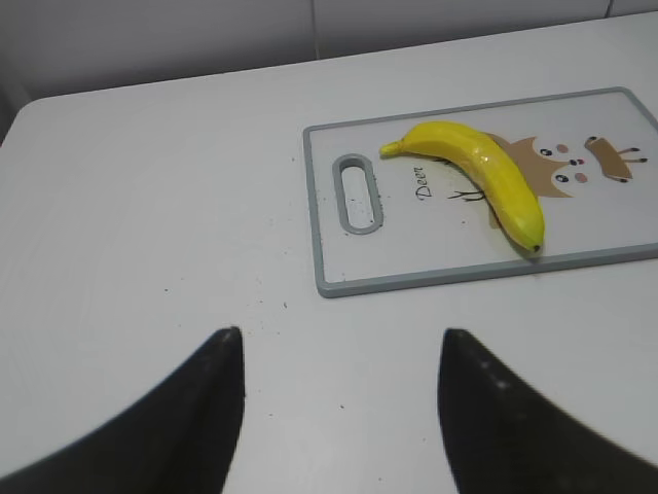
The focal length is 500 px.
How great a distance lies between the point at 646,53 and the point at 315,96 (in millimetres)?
399

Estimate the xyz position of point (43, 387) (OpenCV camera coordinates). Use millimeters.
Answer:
(-213, 118, 381)

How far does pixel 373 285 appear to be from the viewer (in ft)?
1.345

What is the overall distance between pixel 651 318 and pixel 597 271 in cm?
5.1

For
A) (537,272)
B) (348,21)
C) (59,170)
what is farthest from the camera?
(348,21)

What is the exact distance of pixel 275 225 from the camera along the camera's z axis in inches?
18.48

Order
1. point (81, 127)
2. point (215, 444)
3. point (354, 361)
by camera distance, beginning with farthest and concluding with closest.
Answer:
1. point (81, 127)
2. point (354, 361)
3. point (215, 444)

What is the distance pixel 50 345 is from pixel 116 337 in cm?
5.3

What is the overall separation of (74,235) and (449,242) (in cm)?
34.8

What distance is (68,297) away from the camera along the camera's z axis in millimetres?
434

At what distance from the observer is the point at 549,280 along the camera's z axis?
1.335ft

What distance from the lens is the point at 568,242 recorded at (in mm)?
424

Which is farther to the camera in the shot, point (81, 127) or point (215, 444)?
point (81, 127)

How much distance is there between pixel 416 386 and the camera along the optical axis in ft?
1.169

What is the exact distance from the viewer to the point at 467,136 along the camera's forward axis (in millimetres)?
473

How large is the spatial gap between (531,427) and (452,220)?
1.256 feet

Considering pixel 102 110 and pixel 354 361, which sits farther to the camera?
pixel 102 110

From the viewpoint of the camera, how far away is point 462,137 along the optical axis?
47.4 centimetres

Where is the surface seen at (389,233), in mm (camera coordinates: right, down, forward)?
(53, 3, 447)

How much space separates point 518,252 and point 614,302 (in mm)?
77

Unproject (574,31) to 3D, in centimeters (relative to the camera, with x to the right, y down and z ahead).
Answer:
(31.4, -25.4, 65.5)

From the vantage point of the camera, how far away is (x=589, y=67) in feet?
1.962

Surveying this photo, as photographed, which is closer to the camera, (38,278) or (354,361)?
(354,361)
